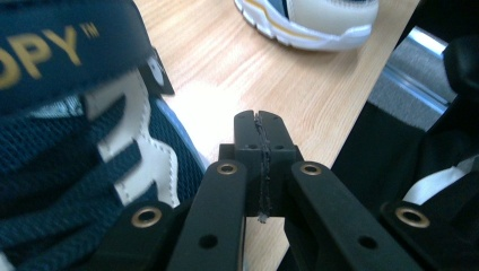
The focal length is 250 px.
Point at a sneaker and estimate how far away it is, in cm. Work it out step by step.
Pixel: (312, 25)
Edge pixels: (253, 25), (372, 25)
Size in the image = 372 − 253 = 119 px
Real size ≈ 8.5 cm
Depth = focal length × real size / size in the image = 250 × 8.5 / 119 = 17.9 cm
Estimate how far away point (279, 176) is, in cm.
8.5
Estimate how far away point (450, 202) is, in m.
0.198
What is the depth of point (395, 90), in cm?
115.4
